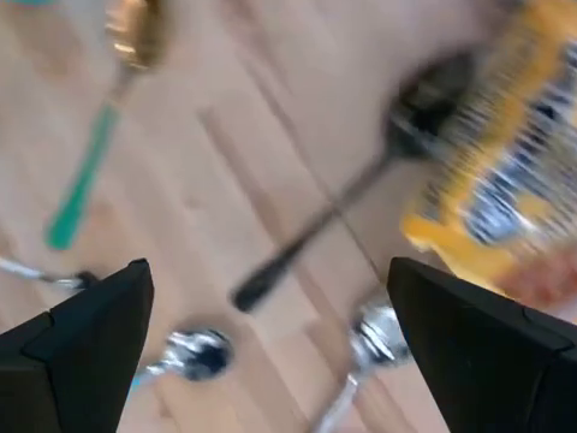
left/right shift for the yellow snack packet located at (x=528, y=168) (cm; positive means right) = 11.4
